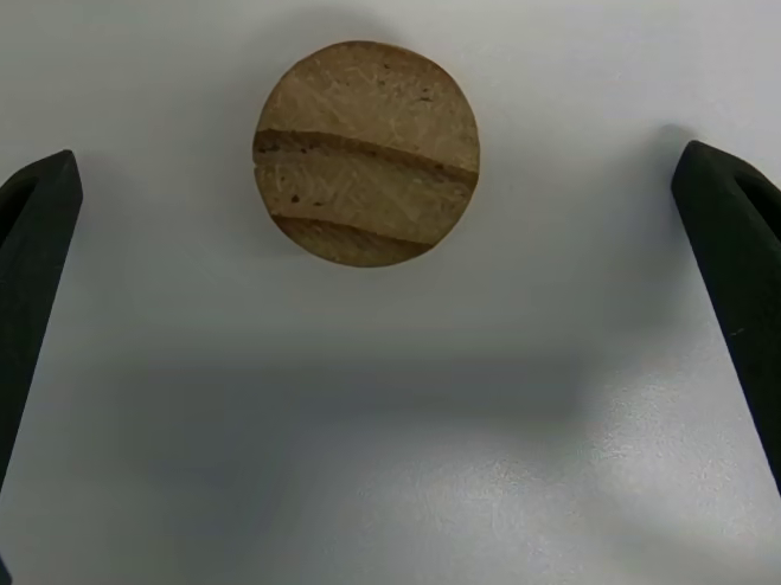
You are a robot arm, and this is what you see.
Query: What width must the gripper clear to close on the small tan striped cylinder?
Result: 3.2 cm
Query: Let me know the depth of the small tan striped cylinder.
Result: 10.8 cm
